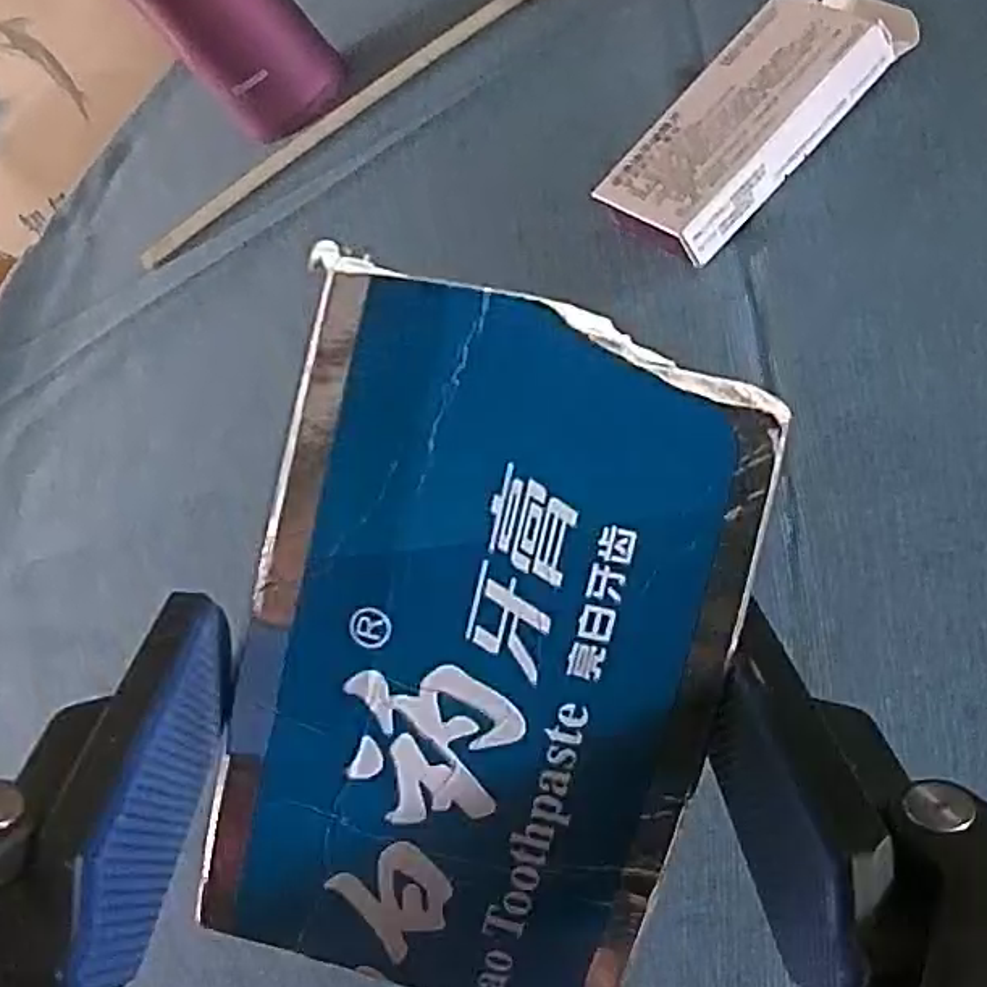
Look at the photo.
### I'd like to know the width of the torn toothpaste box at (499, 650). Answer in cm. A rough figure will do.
5 centimeters.

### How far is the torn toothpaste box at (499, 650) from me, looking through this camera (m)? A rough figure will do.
0.10 meters.

